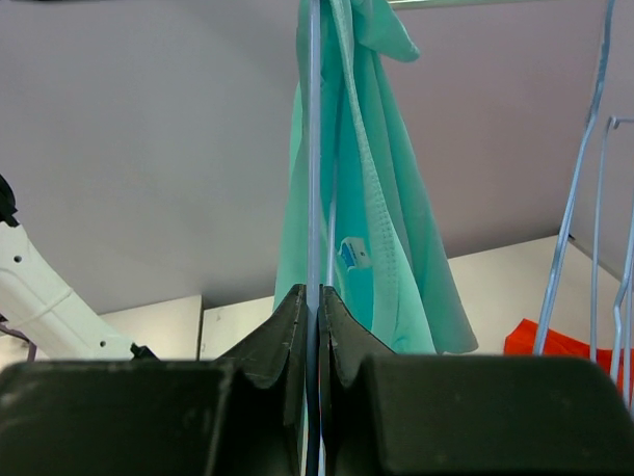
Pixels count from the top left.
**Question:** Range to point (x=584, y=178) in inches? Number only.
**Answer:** 30.0

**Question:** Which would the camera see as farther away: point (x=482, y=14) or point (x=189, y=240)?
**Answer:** point (x=189, y=240)

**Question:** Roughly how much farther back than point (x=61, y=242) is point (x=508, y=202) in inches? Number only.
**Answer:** 4.9

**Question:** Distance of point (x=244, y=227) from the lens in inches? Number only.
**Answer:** 28.4

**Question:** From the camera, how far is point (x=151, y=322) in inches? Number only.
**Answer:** 28.6

